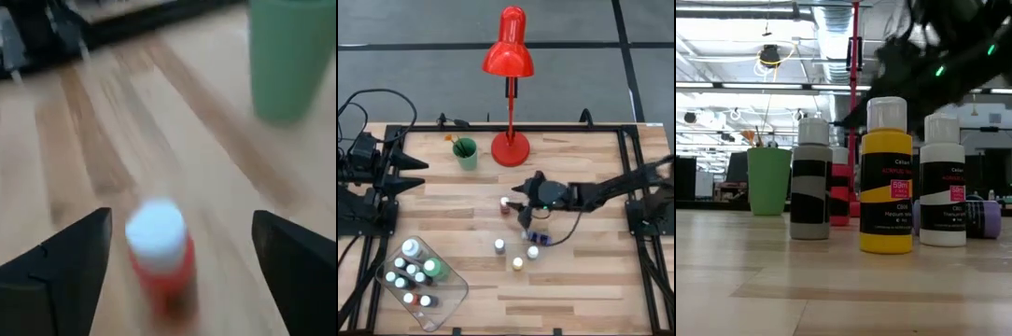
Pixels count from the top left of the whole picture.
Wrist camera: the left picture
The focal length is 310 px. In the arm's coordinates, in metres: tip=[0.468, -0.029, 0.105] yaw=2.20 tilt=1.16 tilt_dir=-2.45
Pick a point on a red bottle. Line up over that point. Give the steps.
Red bottle: pixel (161, 252)
Spot straight below the gripper: (199, 334)
Offset right in the image ≈ -0.012 m
Offset up in the image ≈ 0.002 m
Image right, in the arm's axes = (cos(yaw), sin(yaw)) = (cos(2.20), sin(2.20)) = (-0.589, 0.808)
Image up, in the arm's axes = (-sin(yaw), cos(yaw)) = (-0.808, -0.589)
Move = offset right × image right + offset up × image up = -0.012 × (-0.589, 0.808) + 0.002 × (-0.808, -0.589) = (0.005, -0.011) m
Target = tip + move = (0.468, -0.029) + (0.005, -0.011) = (0.473, -0.040) m
Length of the move = √(0.005² + (-0.011)²) = 0.012 m
Already lined up (within 0.02 m)? 0.012 < 0.02, so yes
